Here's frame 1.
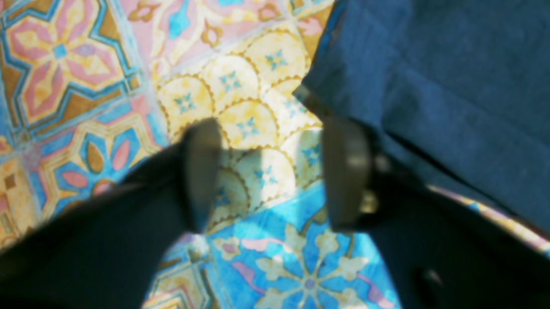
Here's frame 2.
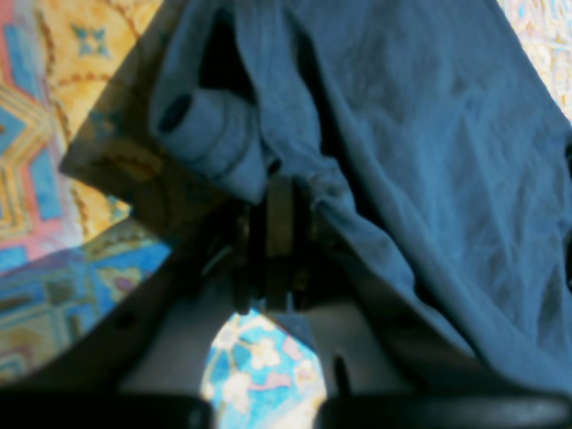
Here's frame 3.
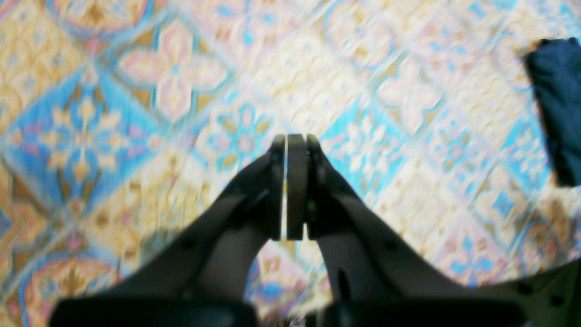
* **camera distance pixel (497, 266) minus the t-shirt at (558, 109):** -5 centimeters
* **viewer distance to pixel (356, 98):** 26 centimeters
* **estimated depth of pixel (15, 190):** 17 centimeters
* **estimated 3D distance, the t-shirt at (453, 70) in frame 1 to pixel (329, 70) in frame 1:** 6 centimeters
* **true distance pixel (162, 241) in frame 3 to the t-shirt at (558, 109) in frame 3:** 52 centimeters
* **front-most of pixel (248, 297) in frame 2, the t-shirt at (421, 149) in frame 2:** Pixel (248, 297) in frame 2
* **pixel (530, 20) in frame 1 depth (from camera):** 13 centimeters
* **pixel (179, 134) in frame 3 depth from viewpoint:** 21 centimeters
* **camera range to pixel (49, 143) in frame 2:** 10 centimeters
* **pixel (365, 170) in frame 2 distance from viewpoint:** 16 centimeters
